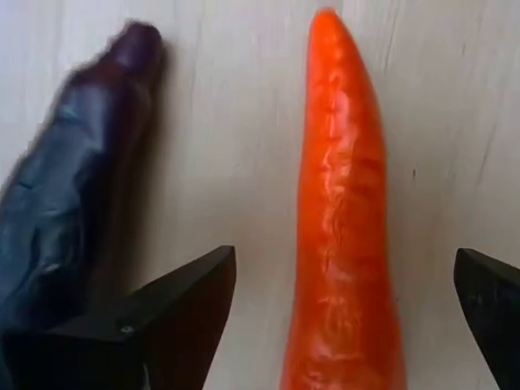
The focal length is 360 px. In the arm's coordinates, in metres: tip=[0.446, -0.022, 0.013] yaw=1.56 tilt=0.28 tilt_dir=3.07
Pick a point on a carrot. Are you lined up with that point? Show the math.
Carrot: at (342, 352)
Where the gripper would land: (336, 263)
Offset right in the image ≈ 0.000 m
Offset up in the image ≈ -0.019 m
Image right, in the arm's axes = (cos(yaw), sin(yaw)) = (cos(1.56), sin(1.56)) = (0.011, 1.000)
Image up, in the arm's axes = (-sin(yaw), cos(yaw)) = (-1.000, 0.011)
Move = offset right × image right + offset up × image up = 0.000 × (0.011, 1.000) + (-0.019) × (-1.000, 0.011) = (0.019, 0.000) m
Goal = tip + move = (0.446, -0.022) + (0.019, 0.000) = (0.465, -0.022) m
Distance to move = √(0.019² + 0.000²) = 0.019 m
Lined up (within 0.02 m)? 0.019 < 0.02, so yes
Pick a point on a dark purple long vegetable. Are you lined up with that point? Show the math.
Dark purple long vegetable: at (32, 265)
Where the gripper would land: (336, 263)
Offset right in the image ≈ -0.084 m
Offset up in the image ≈ 0.003 m
Image right, in the arm's axes = (cos(yaw), sin(yaw)) = (cos(1.56), sin(1.56)) = (0.011, 1.000)
Image up, in the arm's axes = (-sin(yaw), cos(yaw)) = (-1.000, 0.011)
Move = offset right × image right + offset up × image up = -0.084 × (0.011, 1.000) + 0.003 × (-1.000, 0.011) = (-0.004, -0.084) m
Goal = tip + move = (0.446, -0.022) + (-0.004, -0.084) = (0.442, -0.106) m
Distance to move = √((-0.004)² + (-0.084)²) = 0.084 m
Lined up (within 0.02 m)? 0.084 ≥ 0.02, so no
